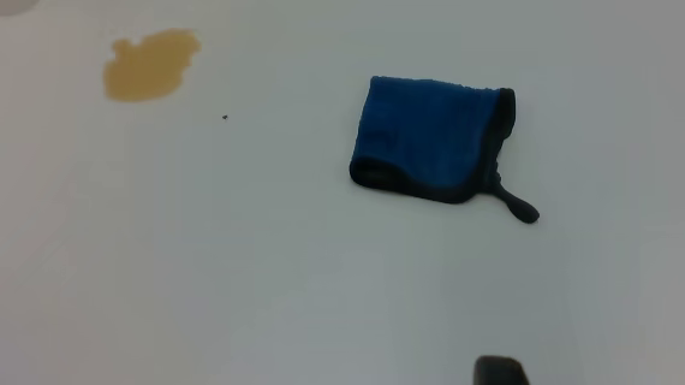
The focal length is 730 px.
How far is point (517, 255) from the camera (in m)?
0.521
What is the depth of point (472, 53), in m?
0.623
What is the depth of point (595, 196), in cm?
54.7
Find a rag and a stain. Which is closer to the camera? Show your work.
Rag: at (433, 141), depth: about 55.7 cm
Stain: at (150, 65), depth: about 61.4 cm
Depths: 55.7 < 61.4
Closer: rag
